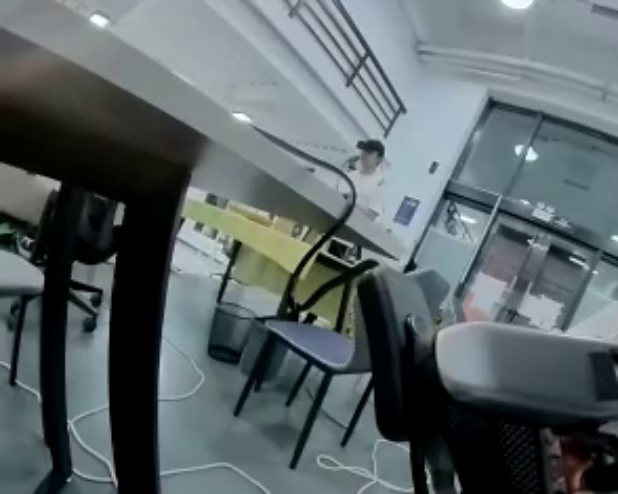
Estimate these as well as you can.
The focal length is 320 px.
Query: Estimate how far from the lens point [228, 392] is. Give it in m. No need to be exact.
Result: 1.4
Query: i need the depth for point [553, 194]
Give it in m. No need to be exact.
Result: 3.9
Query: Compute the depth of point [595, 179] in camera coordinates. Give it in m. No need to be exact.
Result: 3.6
